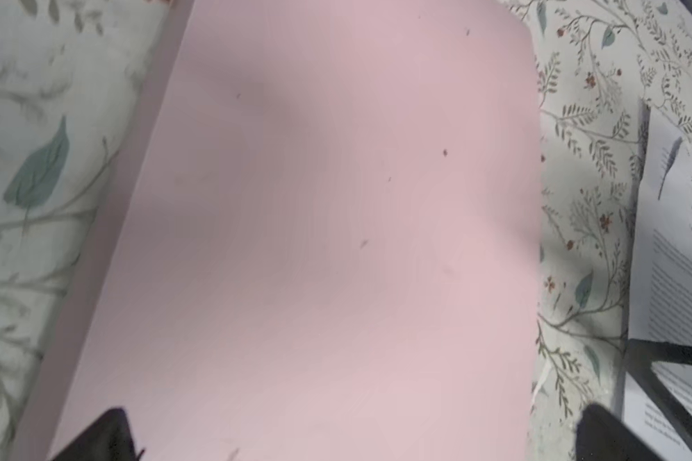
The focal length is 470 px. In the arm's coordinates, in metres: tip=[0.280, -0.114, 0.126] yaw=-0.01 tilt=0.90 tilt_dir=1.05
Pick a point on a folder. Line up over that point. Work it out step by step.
Folder: at (335, 183)
Where the gripper would land: (209, 381)
Gap right in the picture ≈ 0.051 m
Gap up in the picture ≈ 0.077 m
Picture right, in the arm's axes = (cos(yaw), sin(yaw)) = (cos(-0.01), sin(-0.01)) = (1.000, -0.010)
Picture up, in the arm's axes = (-sin(yaw), cos(yaw)) = (0.010, 1.000)
Move = gap right · picture right + gap up · picture up = 0.051 · (1.000, -0.010) + 0.077 · (0.010, 1.000) = (0.052, 0.076) m
Target = tip + move = (0.280, -0.114) + (0.052, 0.076) = (0.332, -0.038) m
Length of the move = √(0.052² + 0.076²) = 0.092 m
Lined up already (within 0.02 m)? 0.092 ≥ 0.02, so no
